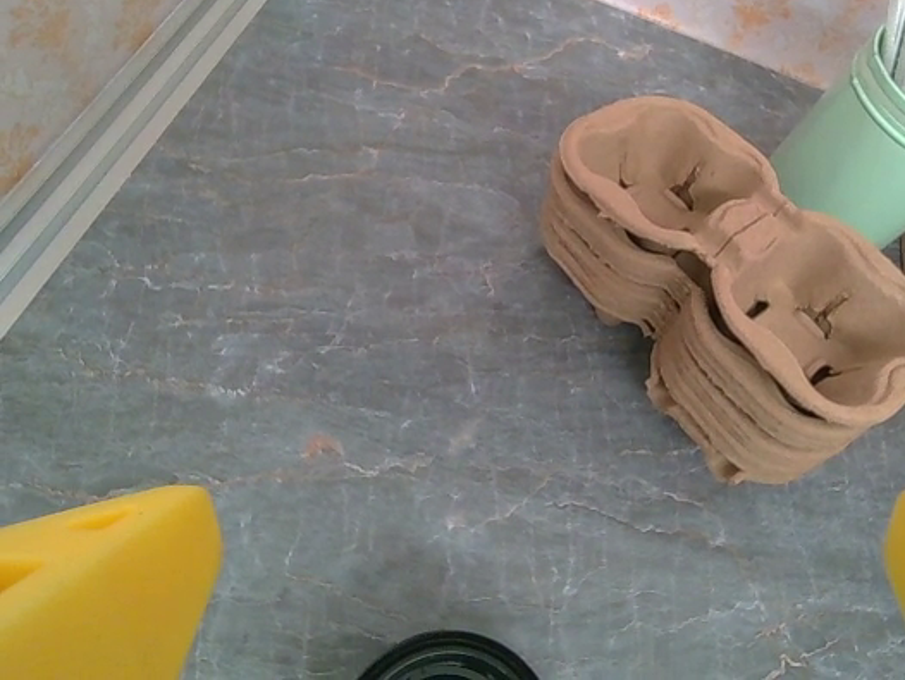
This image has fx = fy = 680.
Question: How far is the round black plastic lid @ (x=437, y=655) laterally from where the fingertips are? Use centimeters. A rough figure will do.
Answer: Left by 5 centimeters

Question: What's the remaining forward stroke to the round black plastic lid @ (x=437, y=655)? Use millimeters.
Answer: 107 millimeters

